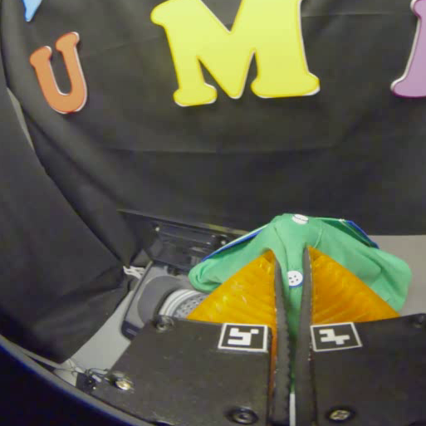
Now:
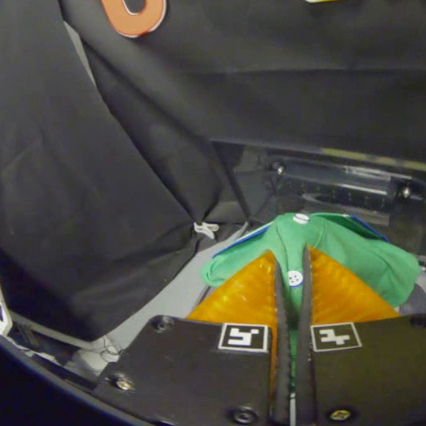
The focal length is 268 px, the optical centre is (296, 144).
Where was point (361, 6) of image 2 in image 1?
[217, 107]
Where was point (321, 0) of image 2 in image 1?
[189, 105]
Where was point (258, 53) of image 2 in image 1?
[152, 138]
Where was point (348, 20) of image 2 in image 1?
[211, 117]
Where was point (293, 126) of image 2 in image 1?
[183, 191]
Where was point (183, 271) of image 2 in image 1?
[120, 307]
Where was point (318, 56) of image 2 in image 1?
[191, 143]
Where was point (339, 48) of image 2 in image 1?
[204, 137]
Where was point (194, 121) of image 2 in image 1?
[113, 183]
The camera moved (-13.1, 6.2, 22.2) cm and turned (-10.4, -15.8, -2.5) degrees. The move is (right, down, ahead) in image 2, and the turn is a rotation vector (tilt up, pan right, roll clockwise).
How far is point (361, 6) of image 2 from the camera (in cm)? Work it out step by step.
Match in image 1: (217, 107)
Lens distortion: too large to triangulate
Depth by eye ≈ 41.2 cm
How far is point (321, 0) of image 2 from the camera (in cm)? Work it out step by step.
Match in image 1: (189, 105)
Lens distortion: too large to triangulate
Depth by eye ≈ 42.3 cm
